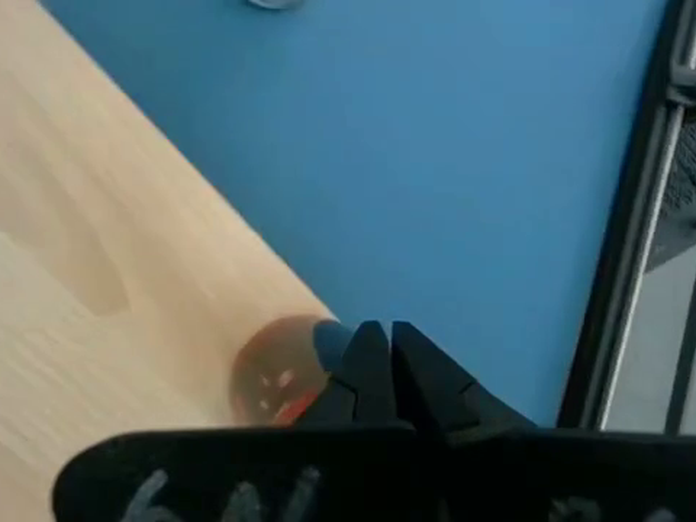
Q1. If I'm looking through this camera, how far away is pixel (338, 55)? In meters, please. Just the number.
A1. 0.265

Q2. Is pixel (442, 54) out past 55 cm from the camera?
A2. No

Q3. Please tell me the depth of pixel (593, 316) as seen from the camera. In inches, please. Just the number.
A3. 12.9

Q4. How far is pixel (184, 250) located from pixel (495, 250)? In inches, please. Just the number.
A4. 7.6

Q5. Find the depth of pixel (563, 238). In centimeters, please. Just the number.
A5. 32.1

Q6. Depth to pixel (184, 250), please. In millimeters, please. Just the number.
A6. 199

